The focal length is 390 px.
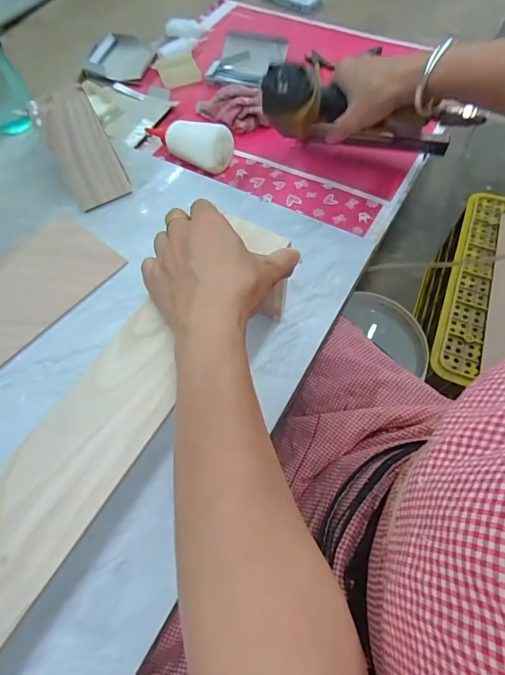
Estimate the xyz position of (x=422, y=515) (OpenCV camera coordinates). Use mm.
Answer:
(75, 78, 171)

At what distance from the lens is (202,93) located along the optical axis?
70.2cm

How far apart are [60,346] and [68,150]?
0.271m

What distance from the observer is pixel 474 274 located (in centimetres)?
95.7

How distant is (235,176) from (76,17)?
0.637 metres

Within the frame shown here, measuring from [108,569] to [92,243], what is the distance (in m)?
0.381

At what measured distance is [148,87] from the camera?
71.1cm

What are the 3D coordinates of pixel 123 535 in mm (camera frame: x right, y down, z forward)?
(-116, 178, 347)

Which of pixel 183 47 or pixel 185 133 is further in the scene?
pixel 183 47

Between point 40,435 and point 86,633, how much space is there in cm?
18.9

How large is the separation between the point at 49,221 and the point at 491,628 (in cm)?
60.8

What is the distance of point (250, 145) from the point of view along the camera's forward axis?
2.090 ft

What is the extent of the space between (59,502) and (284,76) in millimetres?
485

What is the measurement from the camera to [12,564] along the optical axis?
0.741 feet

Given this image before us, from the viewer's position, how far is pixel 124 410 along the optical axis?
10.60 inches

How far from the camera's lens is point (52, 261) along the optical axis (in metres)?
0.503

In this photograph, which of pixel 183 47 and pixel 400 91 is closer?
pixel 400 91

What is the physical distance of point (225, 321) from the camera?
0.776 feet

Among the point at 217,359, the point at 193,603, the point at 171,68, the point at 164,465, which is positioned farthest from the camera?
the point at 171,68

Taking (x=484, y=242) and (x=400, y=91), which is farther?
(x=484, y=242)

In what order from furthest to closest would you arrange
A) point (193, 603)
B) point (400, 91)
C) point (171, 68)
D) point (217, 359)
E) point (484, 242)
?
point (484, 242) > point (171, 68) > point (400, 91) > point (217, 359) > point (193, 603)

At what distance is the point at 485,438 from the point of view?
0.562 feet

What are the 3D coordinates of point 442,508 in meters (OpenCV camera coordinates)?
(0.077, 0.069, 0.158)
